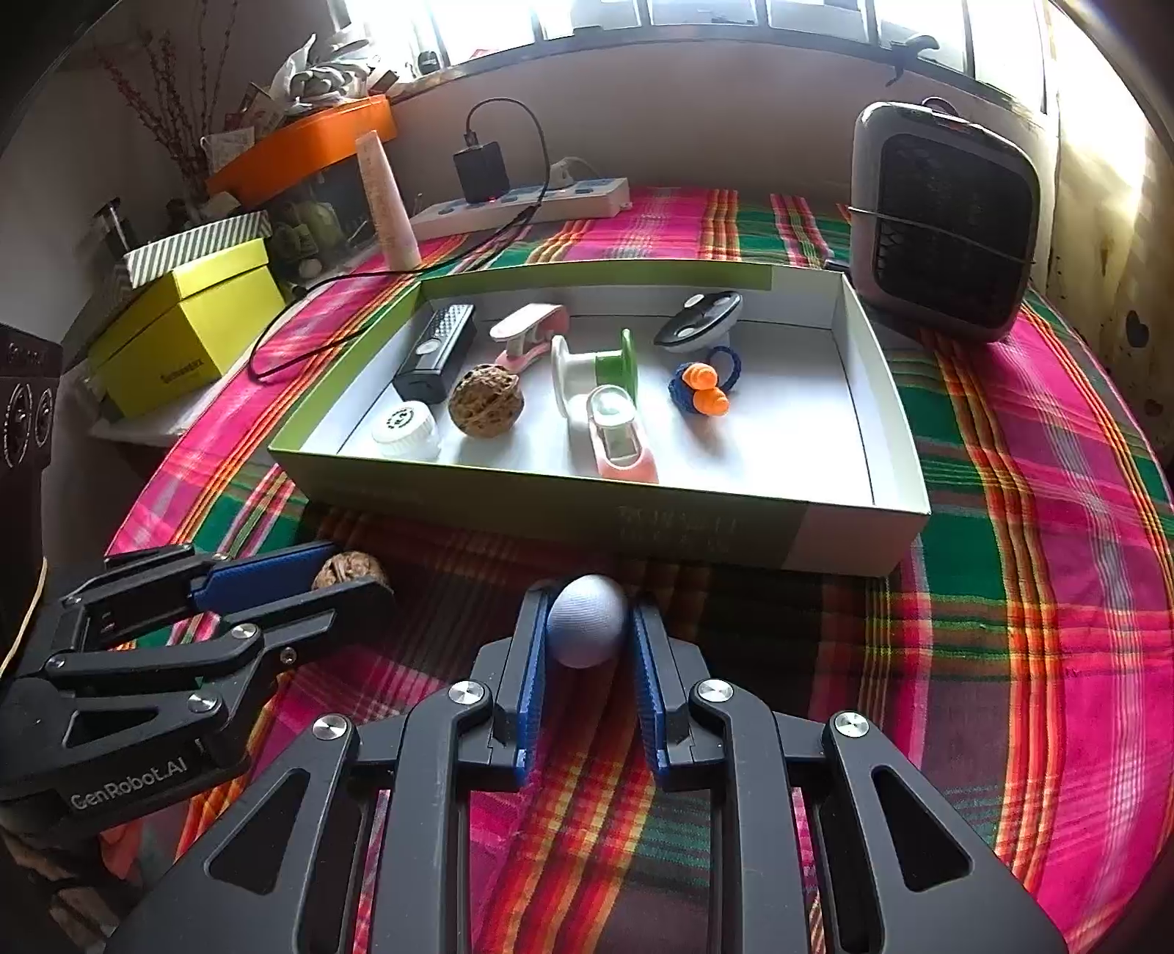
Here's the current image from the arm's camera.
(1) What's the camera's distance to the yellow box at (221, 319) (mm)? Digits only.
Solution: 324
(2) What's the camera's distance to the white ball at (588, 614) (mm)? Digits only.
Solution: 106
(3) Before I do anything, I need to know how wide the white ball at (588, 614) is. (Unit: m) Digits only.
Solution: 0.020
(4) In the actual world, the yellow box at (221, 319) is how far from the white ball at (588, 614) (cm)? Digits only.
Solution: 47.5
